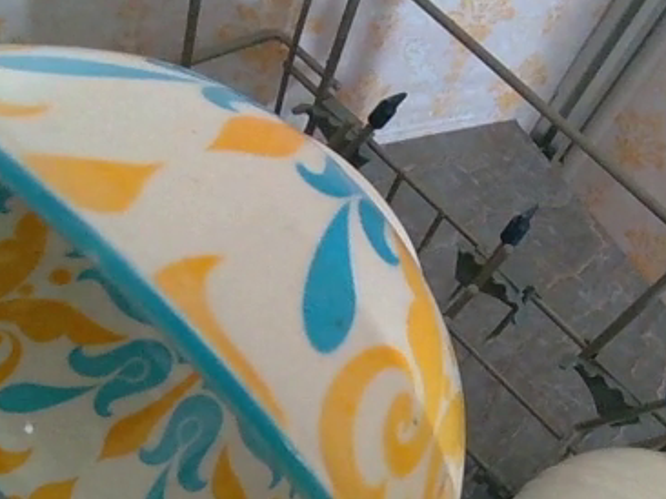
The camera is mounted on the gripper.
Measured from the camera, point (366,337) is 7 cm away.
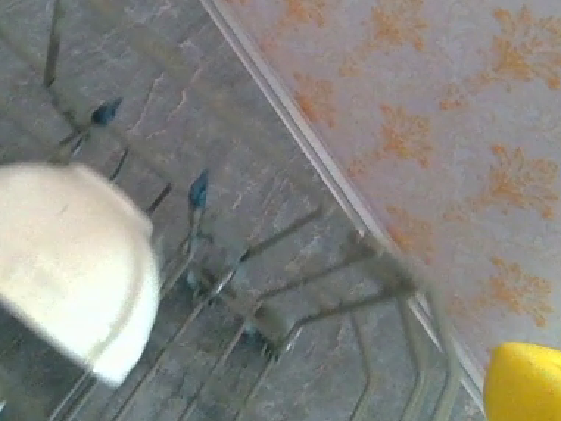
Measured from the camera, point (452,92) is 41 cm away.
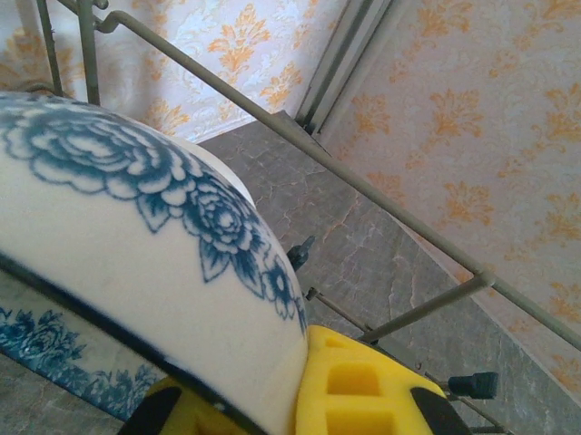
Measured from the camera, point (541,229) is 33 cm away.
